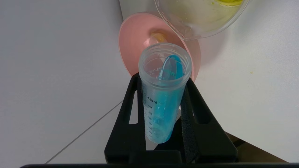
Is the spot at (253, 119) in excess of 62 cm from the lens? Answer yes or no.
no
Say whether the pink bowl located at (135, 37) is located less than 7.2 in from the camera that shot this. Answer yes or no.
no
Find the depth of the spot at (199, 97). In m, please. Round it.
0.09 m
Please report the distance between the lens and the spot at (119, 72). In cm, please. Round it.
38 cm
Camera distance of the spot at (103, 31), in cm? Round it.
31 cm
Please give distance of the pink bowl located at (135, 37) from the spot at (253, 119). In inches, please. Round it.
10 in
